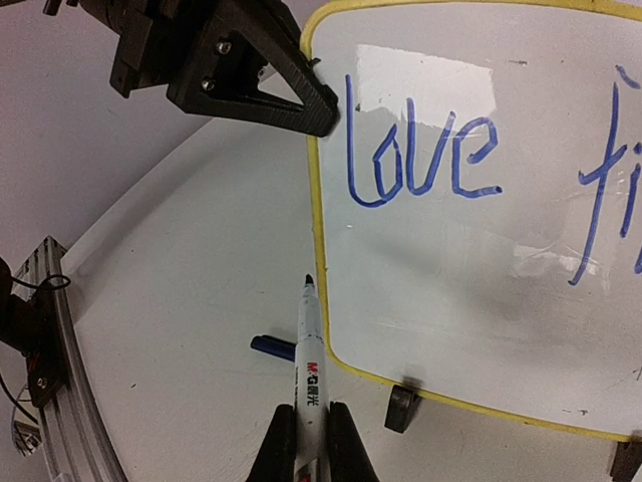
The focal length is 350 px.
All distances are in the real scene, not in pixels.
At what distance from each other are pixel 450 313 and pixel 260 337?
15.8cm

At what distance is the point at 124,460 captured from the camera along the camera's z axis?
23.9 centimetres

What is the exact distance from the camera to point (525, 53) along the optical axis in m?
0.099

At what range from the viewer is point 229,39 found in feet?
0.454

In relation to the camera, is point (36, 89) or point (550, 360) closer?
point (550, 360)

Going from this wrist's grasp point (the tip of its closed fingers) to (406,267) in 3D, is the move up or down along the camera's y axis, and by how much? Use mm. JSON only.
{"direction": "up", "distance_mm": 39}

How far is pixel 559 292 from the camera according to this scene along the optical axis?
126 mm

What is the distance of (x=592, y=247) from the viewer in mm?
111

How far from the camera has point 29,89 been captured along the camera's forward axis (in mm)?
351

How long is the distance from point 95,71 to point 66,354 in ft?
1.319

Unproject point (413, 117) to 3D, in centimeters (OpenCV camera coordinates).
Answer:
(4.2, -5.2, 13.4)

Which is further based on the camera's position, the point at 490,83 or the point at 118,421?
the point at 118,421

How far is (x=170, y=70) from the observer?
0.149 meters

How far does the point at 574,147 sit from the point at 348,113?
0.320 ft

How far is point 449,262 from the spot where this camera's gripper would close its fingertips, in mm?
94

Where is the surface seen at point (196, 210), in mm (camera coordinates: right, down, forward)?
(-145, -40, 411)

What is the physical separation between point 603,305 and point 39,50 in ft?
2.109

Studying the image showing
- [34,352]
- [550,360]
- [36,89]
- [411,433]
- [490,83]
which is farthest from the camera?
[36,89]

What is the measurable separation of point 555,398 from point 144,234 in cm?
45.9

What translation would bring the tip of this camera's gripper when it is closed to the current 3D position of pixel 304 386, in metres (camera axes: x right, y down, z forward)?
(-0.005, -0.009, 0.002)

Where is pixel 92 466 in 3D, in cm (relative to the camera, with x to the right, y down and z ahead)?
(-20.6, 20.9, 23.0)

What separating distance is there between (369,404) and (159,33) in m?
0.249

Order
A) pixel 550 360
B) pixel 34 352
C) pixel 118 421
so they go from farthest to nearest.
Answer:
pixel 34 352 > pixel 118 421 > pixel 550 360

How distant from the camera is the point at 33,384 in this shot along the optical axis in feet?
0.970

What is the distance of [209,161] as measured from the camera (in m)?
0.471

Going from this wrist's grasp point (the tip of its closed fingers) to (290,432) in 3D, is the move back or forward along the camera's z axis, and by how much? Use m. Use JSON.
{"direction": "back", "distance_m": 0.018}
